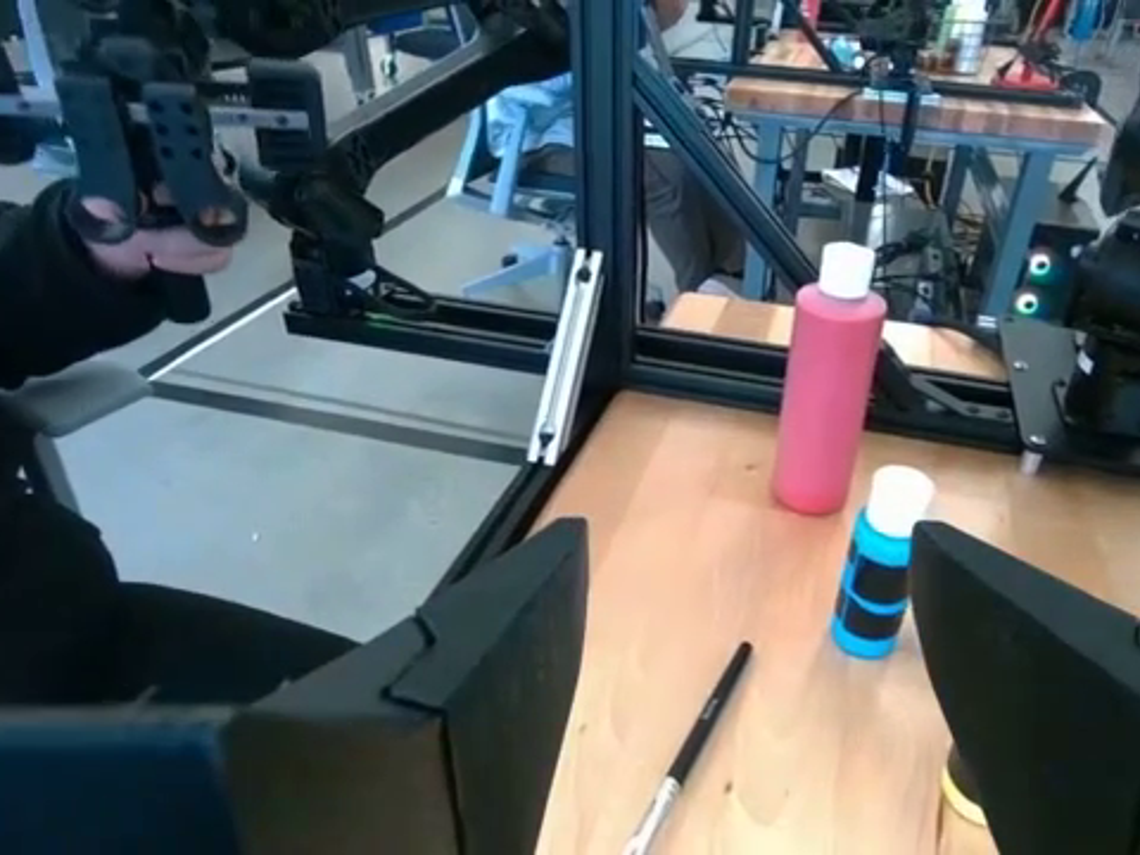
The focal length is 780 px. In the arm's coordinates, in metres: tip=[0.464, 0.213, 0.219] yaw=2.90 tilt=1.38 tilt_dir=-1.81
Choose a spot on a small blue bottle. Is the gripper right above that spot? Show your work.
Small blue bottle: at (879, 561)
Going straight down, the gripper lands: below the image
Error right in the image: about 0.081 m
Error up in the image: about 0.183 m
Image right, in the arm's axes = (cos(yaw), sin(yaw)) = (cos(2.90), sin(2.90)) = (-0.971, 0.239)
Image up, in the arm's axes = (-sin(yaw), cos(yaw)) = (-0.239, -0.971)
Move = error right * image right + error up * image up = 0.081 * (-0.971, 0.239) + 0.183 * (-0.239, -0.971) = (-0.122, -0.158) m
New position = tip + move = (0.464, 0.213) + (-0.122, -0.158) = (0.342, 0.055) m
Length of the move = sqrt((-0.122)^2 + (-0.158)^2) = 0.200 m
Lined up (within 0.02 m)? 0.200 >= 0.02, so no
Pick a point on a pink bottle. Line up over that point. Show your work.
Pink bottle: at (830, 397)
Going straight down, the gripper lands: below the image
Error right in the image: about 0.071 m
Error up in the image: about 0.292 m
Image right, in the arm's axes = (cos(yaw), sin(yaw)) = (cos(2.90), sin(2.90)) = (-0.971, 0.239)
Image up, in the arm's axes = (-sin(yaw), cos(yaw)) = (-0.239, -0.971)
Move = error right * image right + error up * image up = 0.071 * (-0.971, 0.239) + 0.292 * (-0.239, -0.971) = (-0.139, -0.267) m
New position = tip + move = (0.464, 0.213) + (-0.139, -0.267) = (0.325, -0.054) m
Length of the move = sqrt((-0.139)^2 + (-0.267)^2) = 0.301 m
Lined up before moving (within 0.02 m)? 0.301 >= 0.02, so no
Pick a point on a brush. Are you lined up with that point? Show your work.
Brush: at (694, 742)
Going straight down, the gripper lands: below the image
Error right in the image: about -0.002 m
Error up in the image: about 0.129 m
Image right, in the arm's axes = (cos(yaw), sin(yaw)) = (cos(2.90), sin(2.90)) = (-0.971, 0.239)
Image up, in the arm's axes = (-sin(yaw), cos(yaw)) = (-0.239, -0.971)
Move = error right * image right + error up * image up = -0.002 * (-0.971, 0.239) + 0.129 * (-0.239, -0.971) = (-0.029, -0.126) m
New position = tip + move = (0.464, 0.213) + (-0.029, -0.126) = (0.435, 0.087) m
Length of the move = sqrt((-0.029)^2 + (-0.126)^2) = 0.129 m
Lined up (within 0.02 m)? 0.129 >= 0.02, so no
